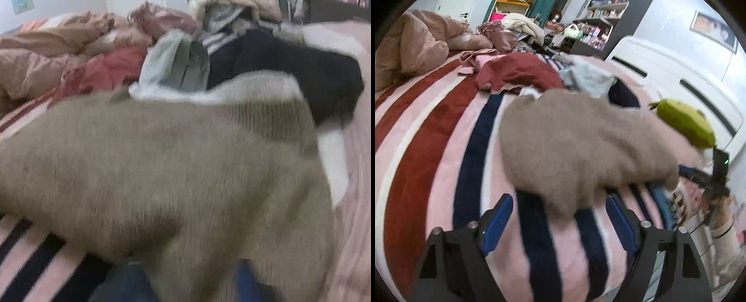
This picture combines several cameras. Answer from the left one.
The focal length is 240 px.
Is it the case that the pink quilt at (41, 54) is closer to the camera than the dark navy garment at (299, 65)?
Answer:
no
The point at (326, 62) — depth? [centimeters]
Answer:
31.1 cm
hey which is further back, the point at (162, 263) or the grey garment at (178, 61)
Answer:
the grey garment at (178, 61)
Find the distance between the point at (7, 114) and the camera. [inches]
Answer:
26.0 in
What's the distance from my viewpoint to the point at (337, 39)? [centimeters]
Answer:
65.5 cm
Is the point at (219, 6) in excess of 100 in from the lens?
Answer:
no
